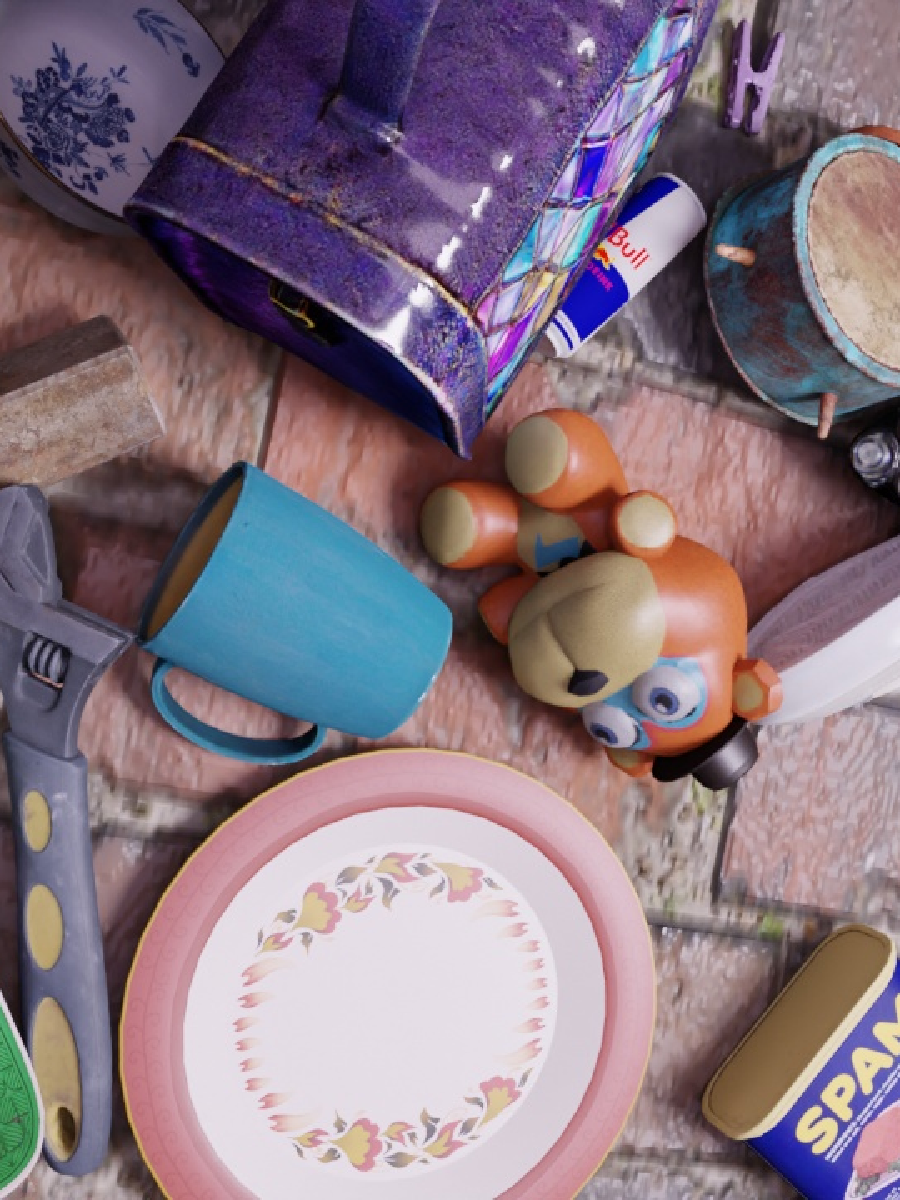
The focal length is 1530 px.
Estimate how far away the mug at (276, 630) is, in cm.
61.2
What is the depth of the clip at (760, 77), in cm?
71.2
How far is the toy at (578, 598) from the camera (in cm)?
64.6
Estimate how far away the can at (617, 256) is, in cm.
67.6
